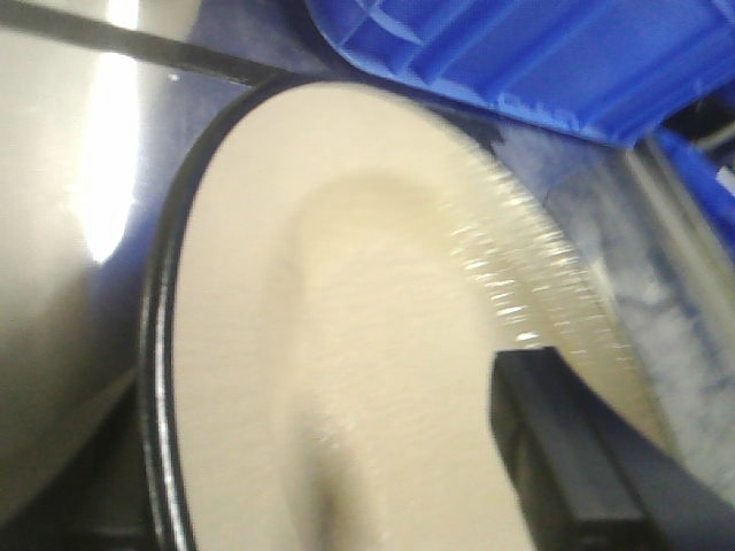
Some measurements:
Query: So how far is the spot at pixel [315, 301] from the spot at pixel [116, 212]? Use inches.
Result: 2.6
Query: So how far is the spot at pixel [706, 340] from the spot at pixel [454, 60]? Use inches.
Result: 12.4
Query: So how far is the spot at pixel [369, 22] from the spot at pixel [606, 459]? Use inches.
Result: 9.5
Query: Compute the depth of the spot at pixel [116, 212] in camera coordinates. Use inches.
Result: 6.8
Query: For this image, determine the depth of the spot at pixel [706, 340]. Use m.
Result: 0.447
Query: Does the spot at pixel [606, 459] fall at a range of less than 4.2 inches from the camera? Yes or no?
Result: yes
